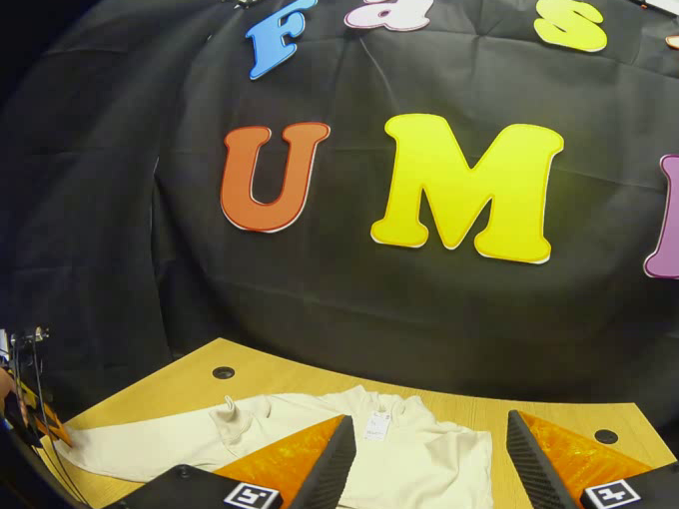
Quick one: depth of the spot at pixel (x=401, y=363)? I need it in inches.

25.8

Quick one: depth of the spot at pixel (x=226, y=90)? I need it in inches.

31.6

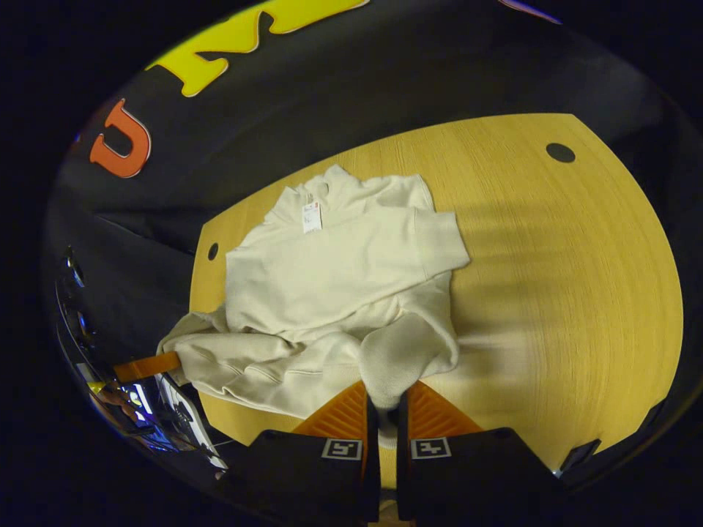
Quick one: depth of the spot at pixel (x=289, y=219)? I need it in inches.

17.7

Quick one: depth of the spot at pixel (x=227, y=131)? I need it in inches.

14.1

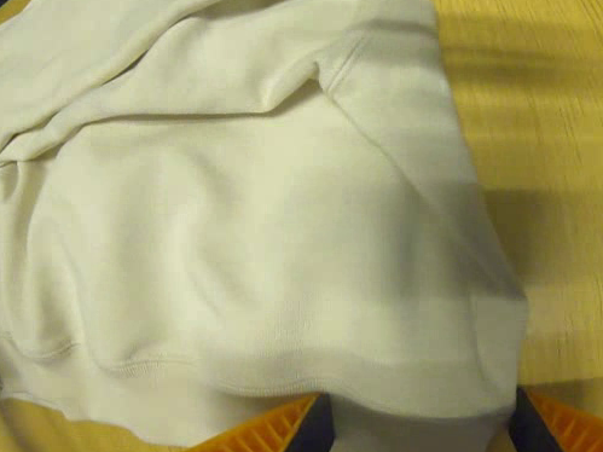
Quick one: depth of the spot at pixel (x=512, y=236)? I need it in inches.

4.8

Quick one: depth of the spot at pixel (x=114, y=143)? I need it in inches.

5.8

